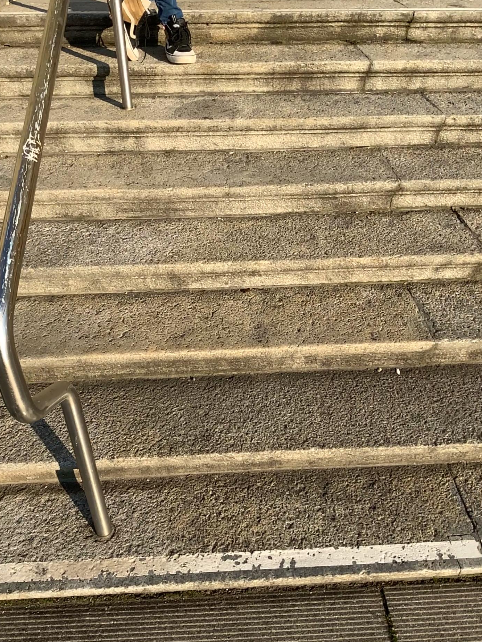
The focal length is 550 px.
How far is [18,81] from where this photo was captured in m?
2.41

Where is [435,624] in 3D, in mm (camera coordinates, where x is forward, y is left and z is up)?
(1461, -514, -803)

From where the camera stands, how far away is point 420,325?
1855mm

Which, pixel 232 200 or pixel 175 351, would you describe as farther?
pixel 232 200

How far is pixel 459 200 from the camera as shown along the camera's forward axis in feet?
7.10

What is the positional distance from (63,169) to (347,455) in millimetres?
1507

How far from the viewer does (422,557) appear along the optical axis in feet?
4.82

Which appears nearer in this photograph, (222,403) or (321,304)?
(222,403)

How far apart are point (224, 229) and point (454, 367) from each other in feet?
3.14

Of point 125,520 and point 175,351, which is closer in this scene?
point 125,520

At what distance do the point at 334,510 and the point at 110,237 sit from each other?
3.98 ft

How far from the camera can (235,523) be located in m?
1.56

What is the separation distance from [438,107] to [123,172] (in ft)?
4.54

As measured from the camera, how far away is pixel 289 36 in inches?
102

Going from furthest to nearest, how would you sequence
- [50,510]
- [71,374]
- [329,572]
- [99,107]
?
[99,107] > [71,374] > [50,510] > [329,572]

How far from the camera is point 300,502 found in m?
1.61

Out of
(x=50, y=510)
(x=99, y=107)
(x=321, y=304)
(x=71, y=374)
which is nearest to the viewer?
(x=50, y=510)

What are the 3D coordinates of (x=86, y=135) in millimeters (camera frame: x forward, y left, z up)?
(2266, 635, 763)

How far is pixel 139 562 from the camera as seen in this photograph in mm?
1462

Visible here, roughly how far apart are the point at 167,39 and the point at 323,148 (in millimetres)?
846

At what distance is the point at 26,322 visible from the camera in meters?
1.85

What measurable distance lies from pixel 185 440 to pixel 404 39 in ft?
7.08

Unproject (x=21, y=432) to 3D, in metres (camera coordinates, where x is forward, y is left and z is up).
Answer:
(1.63, 0.65, -0.33)
